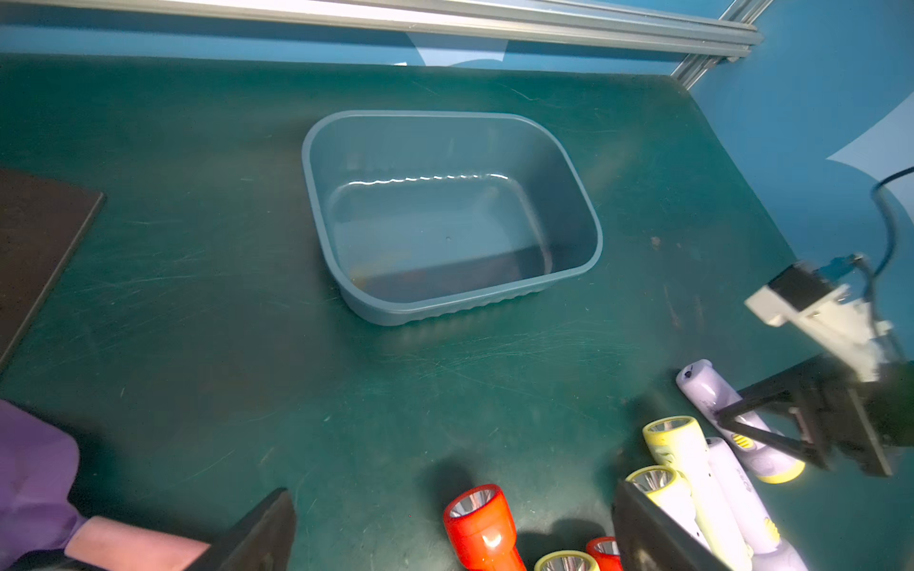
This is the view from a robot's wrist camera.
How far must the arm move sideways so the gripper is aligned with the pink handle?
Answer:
left by 172 millimeters
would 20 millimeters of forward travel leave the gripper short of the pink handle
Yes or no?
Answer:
yes
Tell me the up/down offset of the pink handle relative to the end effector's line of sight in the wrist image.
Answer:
down by 88 millimeters
